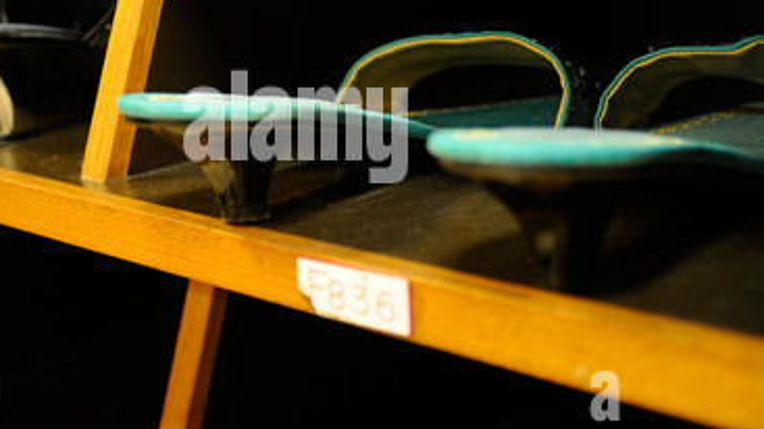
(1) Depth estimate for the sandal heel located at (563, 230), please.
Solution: around 446 mm
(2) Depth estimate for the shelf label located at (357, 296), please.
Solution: around 491 mm
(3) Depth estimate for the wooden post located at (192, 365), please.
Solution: around 605 mm
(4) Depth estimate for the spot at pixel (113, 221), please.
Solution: around 584 mm
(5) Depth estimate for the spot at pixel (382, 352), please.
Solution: around 763 mm
